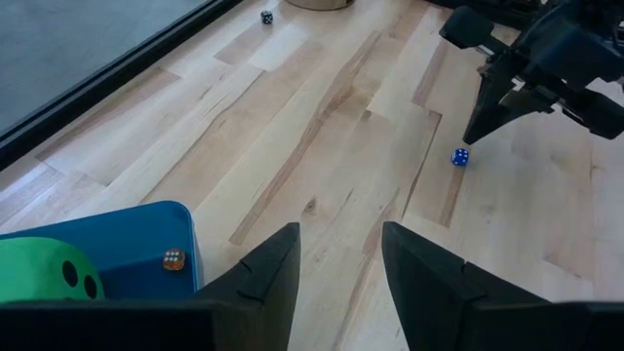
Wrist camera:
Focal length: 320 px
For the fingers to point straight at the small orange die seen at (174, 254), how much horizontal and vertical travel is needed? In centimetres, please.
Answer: Left 12.4 centimetres, down 9.0 centimetres.
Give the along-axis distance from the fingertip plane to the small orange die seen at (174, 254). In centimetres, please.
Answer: About 12.0 centimetres.
